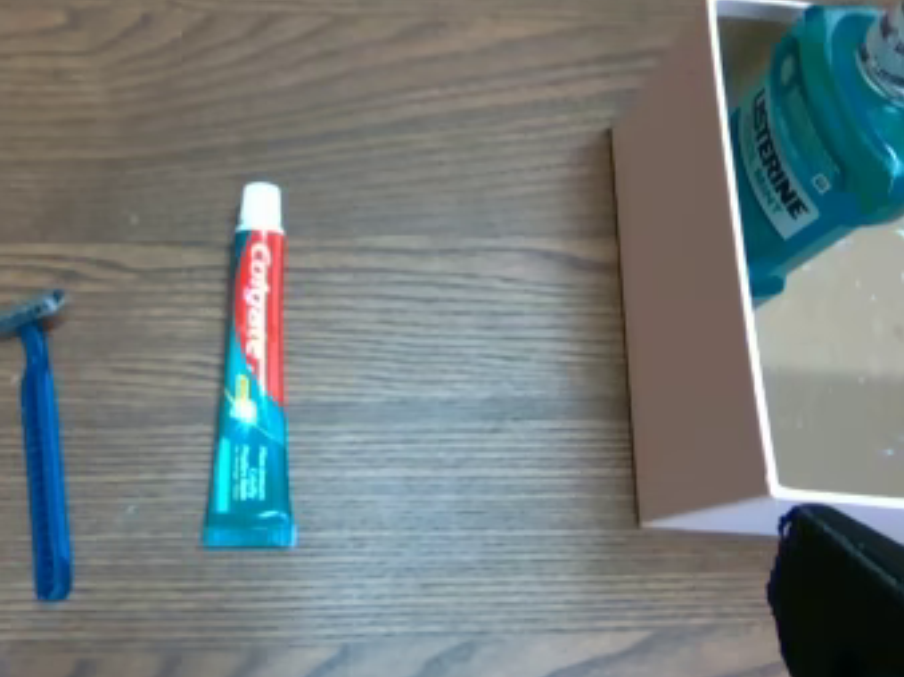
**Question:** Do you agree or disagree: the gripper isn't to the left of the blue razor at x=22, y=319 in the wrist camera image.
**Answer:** agree

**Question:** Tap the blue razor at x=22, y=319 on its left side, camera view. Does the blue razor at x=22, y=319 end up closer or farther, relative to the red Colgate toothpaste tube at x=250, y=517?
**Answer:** closer

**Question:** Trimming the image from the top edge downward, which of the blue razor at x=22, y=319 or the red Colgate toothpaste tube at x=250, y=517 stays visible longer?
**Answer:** the red Colgate toothpaste tube

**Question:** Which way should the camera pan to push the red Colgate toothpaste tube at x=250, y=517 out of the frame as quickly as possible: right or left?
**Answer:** right

